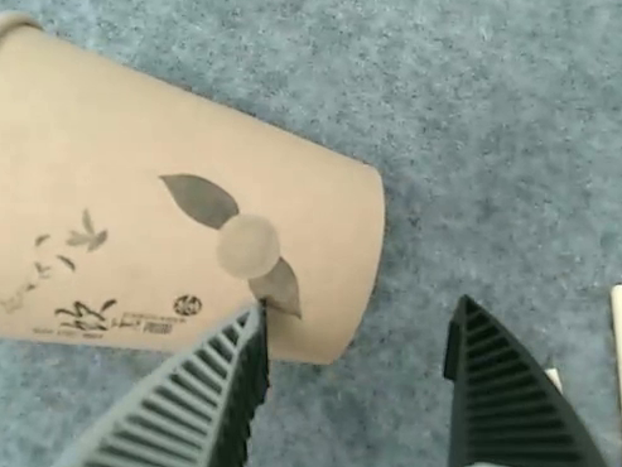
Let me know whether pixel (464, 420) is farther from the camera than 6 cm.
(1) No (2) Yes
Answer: 2
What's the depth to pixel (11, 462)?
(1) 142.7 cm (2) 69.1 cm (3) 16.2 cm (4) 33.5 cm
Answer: 3
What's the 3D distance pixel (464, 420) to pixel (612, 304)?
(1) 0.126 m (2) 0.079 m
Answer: 1
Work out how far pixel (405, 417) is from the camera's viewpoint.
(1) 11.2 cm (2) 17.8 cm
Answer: 2
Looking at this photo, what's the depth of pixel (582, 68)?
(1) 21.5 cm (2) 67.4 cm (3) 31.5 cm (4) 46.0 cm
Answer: 1
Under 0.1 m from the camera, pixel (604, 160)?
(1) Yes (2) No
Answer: 2
